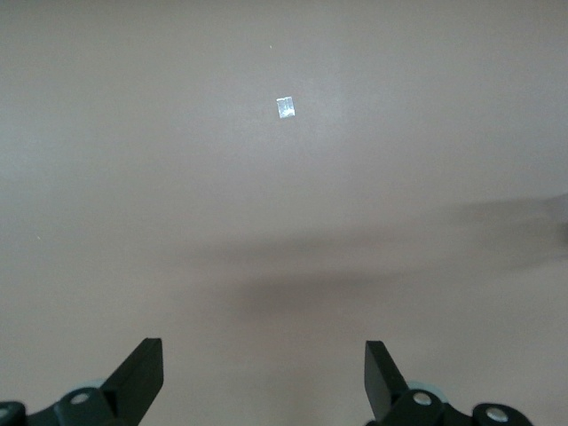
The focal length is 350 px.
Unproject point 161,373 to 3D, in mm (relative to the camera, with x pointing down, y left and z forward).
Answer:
(71, 57, 156)

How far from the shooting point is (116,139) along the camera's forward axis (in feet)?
1.813

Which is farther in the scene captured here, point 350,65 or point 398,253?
point 398,253

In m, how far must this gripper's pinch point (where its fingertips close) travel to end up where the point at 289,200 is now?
0.406

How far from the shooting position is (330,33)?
511 millimetres

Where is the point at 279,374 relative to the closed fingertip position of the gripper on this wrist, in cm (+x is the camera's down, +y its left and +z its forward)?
(22.2, 0.3, 45.2)

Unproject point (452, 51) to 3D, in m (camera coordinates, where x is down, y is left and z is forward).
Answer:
(-0.248, -0.247, 0.509)

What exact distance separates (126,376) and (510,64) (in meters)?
0.621

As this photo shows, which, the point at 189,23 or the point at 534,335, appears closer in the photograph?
the point at 189,23

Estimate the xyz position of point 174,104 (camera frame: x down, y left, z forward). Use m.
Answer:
(-0.177, 0.177, 0.539)

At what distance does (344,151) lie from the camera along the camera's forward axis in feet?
1.779

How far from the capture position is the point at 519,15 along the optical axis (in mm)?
498

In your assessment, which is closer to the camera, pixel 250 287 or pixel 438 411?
pixel 438 411

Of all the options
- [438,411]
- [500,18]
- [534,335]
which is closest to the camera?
[438,411]

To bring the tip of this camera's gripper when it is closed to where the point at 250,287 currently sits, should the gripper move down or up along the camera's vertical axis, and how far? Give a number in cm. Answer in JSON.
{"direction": "down", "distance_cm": 6.0}

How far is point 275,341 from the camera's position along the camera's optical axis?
1.983ft

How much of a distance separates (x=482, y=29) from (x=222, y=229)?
500 millimetres

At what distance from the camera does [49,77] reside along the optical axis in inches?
21.22

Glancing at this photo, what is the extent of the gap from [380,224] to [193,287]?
0.334m

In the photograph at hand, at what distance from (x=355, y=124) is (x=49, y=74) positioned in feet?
1.604

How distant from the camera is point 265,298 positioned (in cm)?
59.2

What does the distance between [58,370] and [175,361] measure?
22.4cm

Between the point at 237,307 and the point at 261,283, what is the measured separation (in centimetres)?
6.1

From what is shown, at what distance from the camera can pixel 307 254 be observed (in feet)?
1.887

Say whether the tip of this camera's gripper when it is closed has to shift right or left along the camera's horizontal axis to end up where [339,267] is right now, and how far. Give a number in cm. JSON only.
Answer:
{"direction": "right", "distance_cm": 9.9}

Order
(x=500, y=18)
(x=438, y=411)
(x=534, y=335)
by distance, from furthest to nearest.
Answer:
(x=534, y=335), (x=500, y=18), (x=438, y=411)

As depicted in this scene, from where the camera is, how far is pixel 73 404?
10.1 cm
